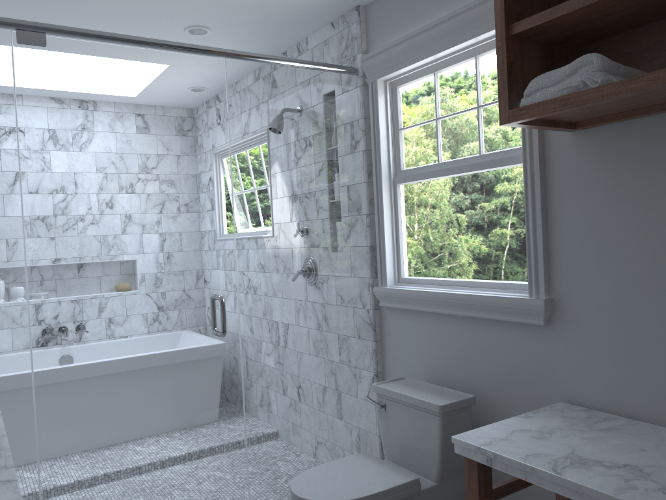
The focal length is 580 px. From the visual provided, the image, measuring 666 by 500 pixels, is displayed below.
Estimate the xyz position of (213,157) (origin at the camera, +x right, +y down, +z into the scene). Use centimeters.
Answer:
(-147, -113, 708)

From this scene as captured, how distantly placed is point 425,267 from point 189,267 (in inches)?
352

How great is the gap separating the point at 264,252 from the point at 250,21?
3.34 metres

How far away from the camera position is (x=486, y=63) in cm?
1478

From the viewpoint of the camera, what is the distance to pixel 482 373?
2.38 metres

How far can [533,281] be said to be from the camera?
2.11m

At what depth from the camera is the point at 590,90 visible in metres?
1.53

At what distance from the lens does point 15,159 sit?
627 centimetres

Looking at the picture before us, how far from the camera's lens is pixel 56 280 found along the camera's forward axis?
5.97m

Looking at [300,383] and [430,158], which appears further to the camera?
[430,158]

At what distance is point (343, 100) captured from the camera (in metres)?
6.76

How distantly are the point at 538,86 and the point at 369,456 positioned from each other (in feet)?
5.26

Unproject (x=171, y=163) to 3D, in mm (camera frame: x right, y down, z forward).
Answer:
(-1981, -1056, 7070)

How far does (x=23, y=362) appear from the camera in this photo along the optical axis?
545cm

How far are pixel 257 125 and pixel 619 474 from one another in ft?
19.7

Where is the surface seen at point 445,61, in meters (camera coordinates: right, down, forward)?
(0.50, -0.83, 2.56)

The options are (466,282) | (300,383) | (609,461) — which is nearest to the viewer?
(609,461)

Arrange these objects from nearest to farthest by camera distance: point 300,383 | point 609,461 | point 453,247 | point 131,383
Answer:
point 609,461 → point 131,383 → point 300,383 → point 453,247

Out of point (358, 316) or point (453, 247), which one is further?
point (453, 247)

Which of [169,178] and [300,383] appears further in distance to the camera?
[169,178]

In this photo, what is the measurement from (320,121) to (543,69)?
4963mm

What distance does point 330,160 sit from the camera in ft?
21.2

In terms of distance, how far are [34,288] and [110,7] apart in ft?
13.0
